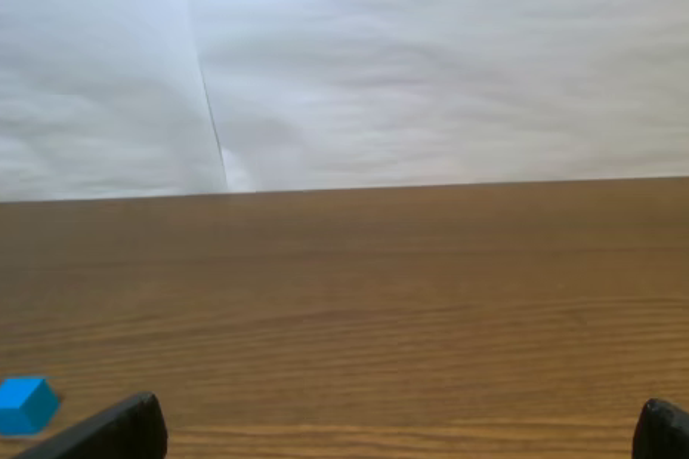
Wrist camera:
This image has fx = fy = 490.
(1) Based on this wrist cam shot, is the blue cube left of where the TCP is now?
Solution: yes
(2) From the camera, how far is the blue cube? Report lengths in m. Reply in plain English.
Solution: It's 0.308 m away.
